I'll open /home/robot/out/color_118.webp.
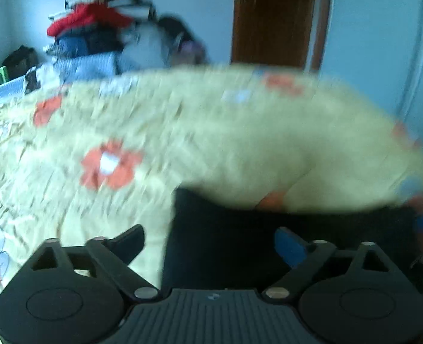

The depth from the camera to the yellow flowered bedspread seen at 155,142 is thirty centimetres.
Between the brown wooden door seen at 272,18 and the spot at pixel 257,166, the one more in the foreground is the spot at pixel 257,166.
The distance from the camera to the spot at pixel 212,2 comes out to one hundred eighty centimetres.
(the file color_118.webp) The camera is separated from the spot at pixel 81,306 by five centimetres.
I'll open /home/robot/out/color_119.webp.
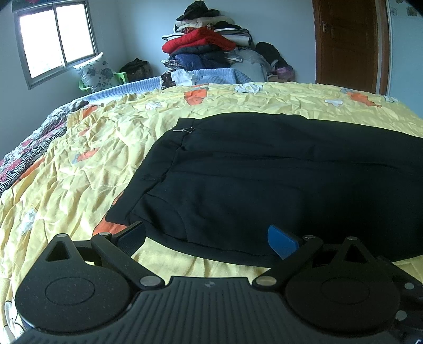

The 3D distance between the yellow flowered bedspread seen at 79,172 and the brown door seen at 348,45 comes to two hundred eighty-one centimetres.
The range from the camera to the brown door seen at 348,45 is one hundred fifty-two centimetres.
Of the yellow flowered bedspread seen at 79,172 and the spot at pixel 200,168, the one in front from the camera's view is the spot at pixel 200,168.
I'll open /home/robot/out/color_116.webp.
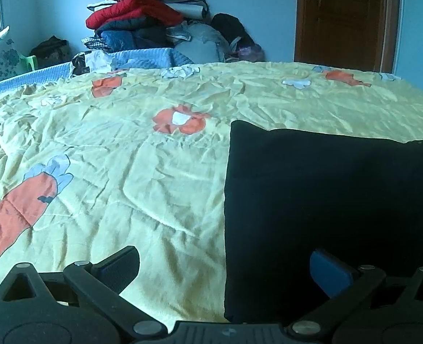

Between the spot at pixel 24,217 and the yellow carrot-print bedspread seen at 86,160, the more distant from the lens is the yellow carrot-print bedspread seen at 86,160.
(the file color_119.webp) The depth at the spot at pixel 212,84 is seventy-five centimetres.
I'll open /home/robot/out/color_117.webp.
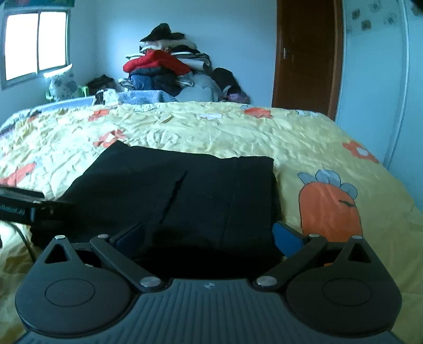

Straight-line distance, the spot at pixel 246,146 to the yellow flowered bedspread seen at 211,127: fourteen centimetres.
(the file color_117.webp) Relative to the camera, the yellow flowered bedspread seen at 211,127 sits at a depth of forty-eight centimetres.
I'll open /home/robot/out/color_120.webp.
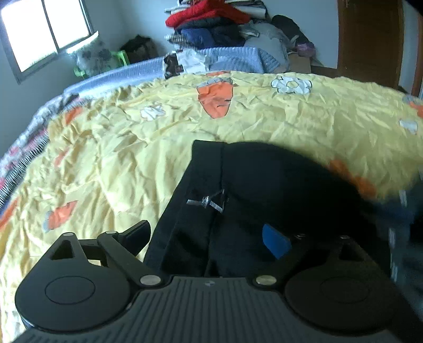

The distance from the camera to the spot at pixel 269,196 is twenty-one centimetres.
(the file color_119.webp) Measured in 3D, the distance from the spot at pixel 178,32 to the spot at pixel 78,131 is one hundred ninety-five centimetres.
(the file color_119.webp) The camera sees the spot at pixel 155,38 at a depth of two hundred twenty-one centimetres.
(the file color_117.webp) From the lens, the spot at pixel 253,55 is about two hundred six centimetres away.
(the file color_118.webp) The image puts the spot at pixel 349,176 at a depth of twenty-six centimetres.
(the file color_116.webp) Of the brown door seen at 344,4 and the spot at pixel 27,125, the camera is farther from the brown door seen at 344,4.
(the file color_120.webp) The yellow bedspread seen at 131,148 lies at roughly thirty-three centimetres from the camera.
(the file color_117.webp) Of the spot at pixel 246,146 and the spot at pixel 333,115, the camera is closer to the spot at pixel 246,146.
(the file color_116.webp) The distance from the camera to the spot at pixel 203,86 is fifty-five centimetres.
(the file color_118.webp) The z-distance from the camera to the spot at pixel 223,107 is thirty-nine centimetres.
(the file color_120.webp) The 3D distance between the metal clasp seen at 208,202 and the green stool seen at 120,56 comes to two hundred eighteen centimetres.
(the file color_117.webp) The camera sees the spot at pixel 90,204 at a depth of twenty centimetres.
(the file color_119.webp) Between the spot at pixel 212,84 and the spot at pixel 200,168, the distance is fifty-eight centimetres.
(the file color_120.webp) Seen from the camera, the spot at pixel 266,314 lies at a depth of four centimetres.
